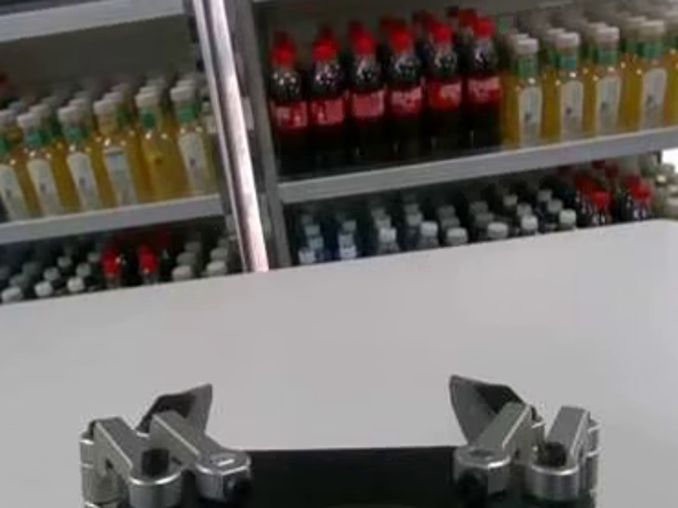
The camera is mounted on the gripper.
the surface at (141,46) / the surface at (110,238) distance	44.0 centimetres
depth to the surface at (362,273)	60.3 centimetres
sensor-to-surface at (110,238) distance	133.0 centimetres
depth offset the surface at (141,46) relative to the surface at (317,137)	23.0 centimetres
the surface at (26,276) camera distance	127.5 centimetres
